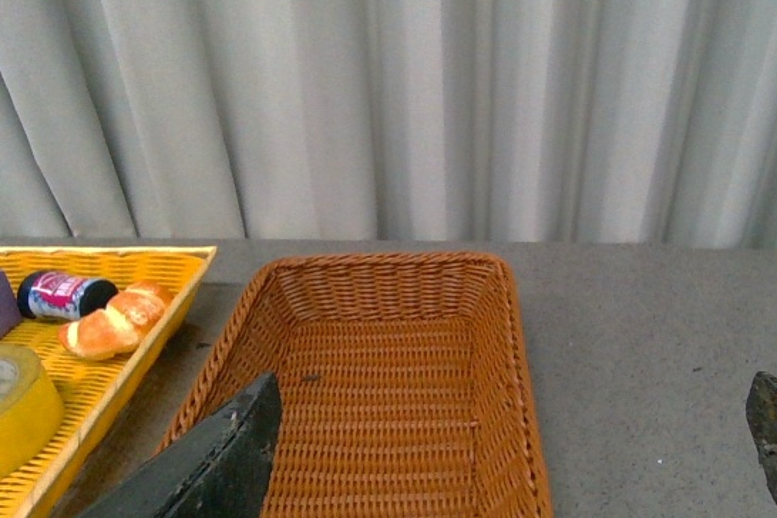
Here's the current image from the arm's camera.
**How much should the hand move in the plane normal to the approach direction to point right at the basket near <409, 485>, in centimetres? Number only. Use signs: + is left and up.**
[+4.1, -26.5]

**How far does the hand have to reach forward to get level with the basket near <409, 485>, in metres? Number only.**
0.186

